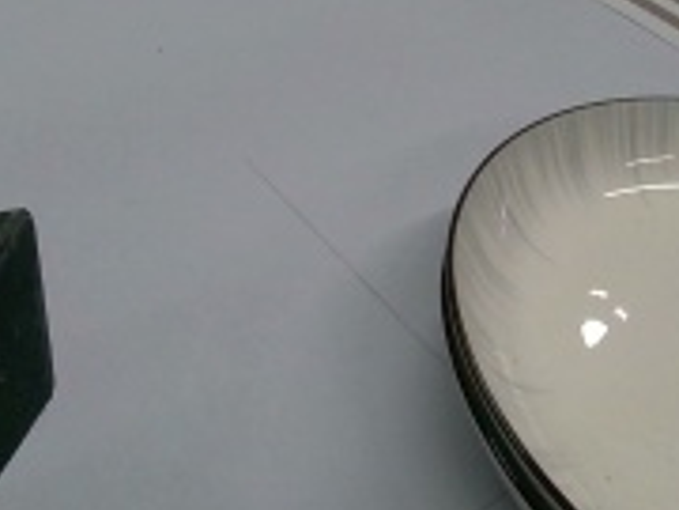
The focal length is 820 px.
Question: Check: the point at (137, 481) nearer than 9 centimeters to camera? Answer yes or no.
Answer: No.

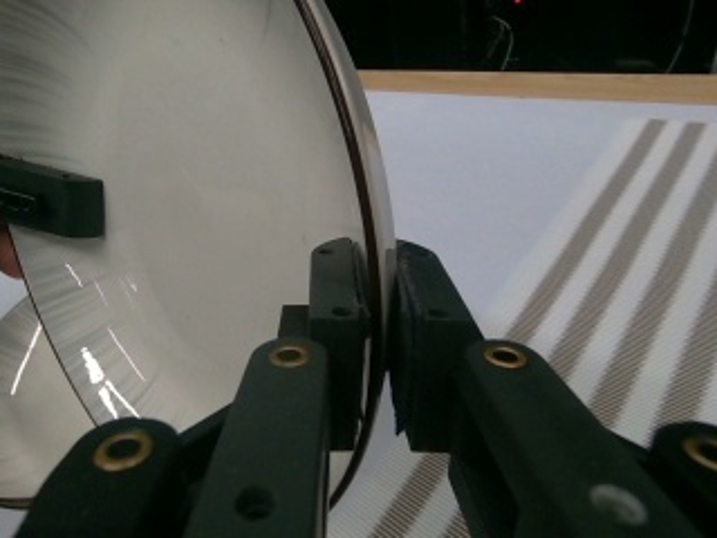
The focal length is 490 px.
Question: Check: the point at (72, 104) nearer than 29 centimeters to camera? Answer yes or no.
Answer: Yes.

